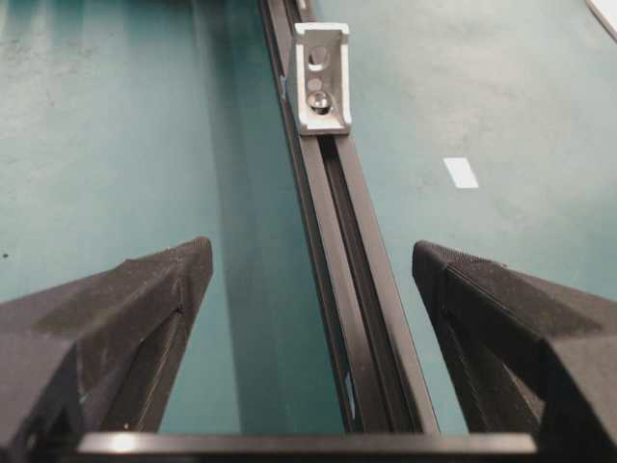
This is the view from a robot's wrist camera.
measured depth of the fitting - 22.4 cm
